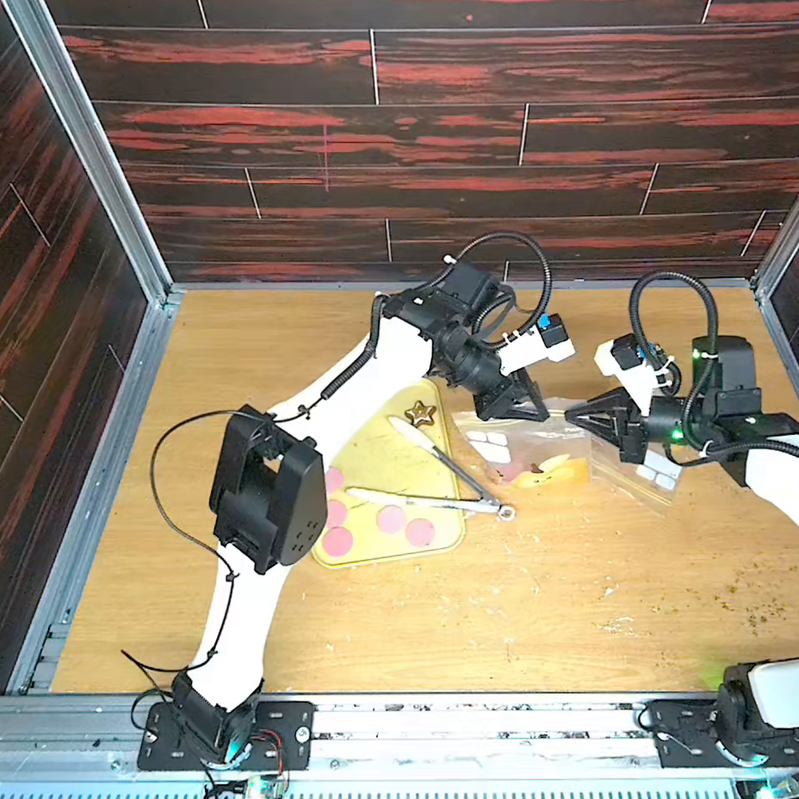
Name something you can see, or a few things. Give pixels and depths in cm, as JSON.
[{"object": "metal tongs", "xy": [480, 502], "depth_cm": 91.1}]
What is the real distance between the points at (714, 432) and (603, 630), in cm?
34.0
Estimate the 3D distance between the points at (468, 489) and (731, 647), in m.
0.40
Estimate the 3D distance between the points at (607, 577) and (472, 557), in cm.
18.8
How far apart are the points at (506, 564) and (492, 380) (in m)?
0.29
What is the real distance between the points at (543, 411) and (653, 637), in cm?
33.3
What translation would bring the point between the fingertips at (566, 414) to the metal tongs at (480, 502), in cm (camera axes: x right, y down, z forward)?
-10.4, 13.7, 9.4
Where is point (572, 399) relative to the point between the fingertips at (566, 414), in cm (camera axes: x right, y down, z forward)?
0.3, -2.1, -2.1
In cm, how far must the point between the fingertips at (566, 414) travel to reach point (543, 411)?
3.5
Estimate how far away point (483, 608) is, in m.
0.85
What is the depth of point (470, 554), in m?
0.89
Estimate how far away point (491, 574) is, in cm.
87.5
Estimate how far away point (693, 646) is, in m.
0.82
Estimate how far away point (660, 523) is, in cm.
92.2
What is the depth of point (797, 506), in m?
0.56
